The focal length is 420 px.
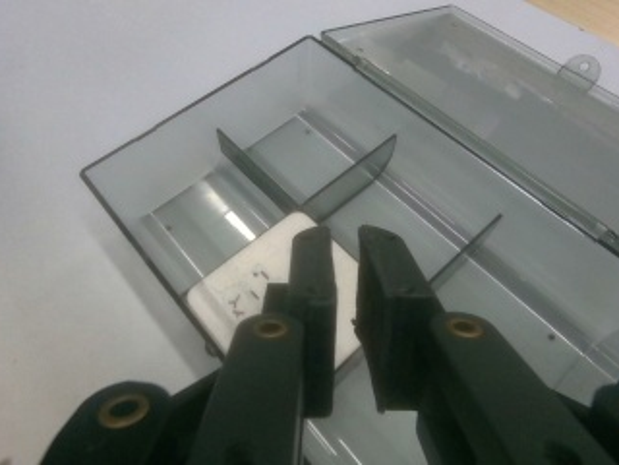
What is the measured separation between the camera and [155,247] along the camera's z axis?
0.199 m

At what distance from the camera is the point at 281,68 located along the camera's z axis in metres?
0.202

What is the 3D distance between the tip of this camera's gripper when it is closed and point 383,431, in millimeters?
84

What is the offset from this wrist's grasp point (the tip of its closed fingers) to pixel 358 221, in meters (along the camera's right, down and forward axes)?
(0.015, -0.012, 0.089)

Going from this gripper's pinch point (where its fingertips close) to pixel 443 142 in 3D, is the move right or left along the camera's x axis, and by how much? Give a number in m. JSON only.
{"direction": "right", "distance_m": 0.049}

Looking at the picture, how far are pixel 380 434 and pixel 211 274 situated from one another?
0.087 metres

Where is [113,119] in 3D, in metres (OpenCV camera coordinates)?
(-0.113, -0.065, 0.240)

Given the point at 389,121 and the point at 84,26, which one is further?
the point at 84,26

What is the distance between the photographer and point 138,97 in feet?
0.812

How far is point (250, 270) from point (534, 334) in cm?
12.0

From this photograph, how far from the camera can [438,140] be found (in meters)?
0.180

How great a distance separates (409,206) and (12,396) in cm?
18.9

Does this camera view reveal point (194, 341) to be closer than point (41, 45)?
Yes

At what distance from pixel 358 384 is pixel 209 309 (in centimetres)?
6.5

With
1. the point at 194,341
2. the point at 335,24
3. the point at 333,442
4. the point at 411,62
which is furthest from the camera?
the point at 335,24

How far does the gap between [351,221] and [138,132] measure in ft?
0.427

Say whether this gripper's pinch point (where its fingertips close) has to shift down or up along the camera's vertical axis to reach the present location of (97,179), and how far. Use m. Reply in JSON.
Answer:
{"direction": "up", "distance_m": 0.028}

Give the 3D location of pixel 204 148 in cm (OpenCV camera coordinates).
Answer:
(-5.1, -4.1, 20.3)

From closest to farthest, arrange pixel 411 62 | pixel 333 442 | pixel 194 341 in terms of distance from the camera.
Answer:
pixel 333 442, pixel 194 341, pixel 411 62

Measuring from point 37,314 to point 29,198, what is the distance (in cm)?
6.6

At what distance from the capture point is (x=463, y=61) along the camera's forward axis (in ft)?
0.836

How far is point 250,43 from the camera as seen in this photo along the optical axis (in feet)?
0.883

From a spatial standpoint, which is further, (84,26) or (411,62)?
(84,26)

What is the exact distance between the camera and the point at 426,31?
266 millimetres

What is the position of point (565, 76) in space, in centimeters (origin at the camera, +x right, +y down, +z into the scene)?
(15.0, -9.1, 24.6)

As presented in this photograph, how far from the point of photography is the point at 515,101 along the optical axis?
0.240 meters

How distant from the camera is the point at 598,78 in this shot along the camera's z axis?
0.237 meters
